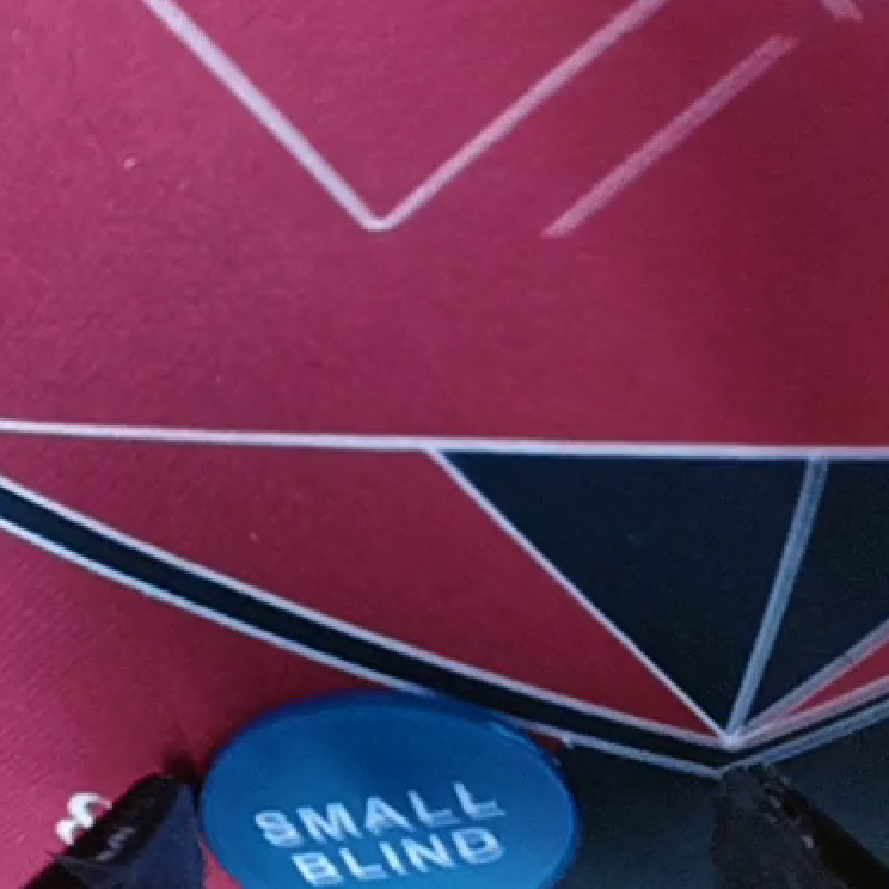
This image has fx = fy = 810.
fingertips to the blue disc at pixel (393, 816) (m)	0.008
